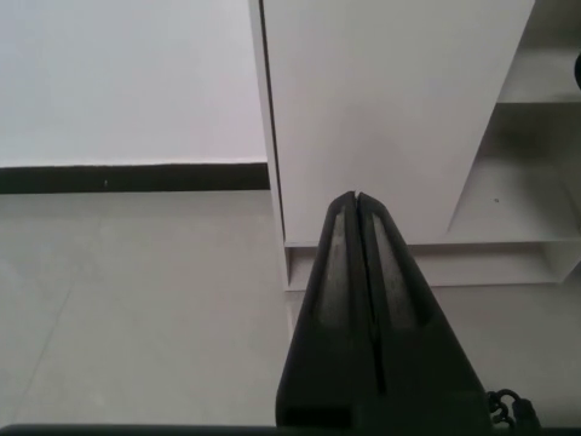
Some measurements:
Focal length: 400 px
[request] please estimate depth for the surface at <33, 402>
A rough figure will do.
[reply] Depth: 55 centimetres.
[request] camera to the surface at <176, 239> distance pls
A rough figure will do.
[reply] 71 centimetres.
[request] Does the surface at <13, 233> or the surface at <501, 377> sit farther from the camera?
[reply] It would be the surface at <13, 233>.
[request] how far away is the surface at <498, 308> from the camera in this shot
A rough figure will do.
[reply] That's 60 centimetres.
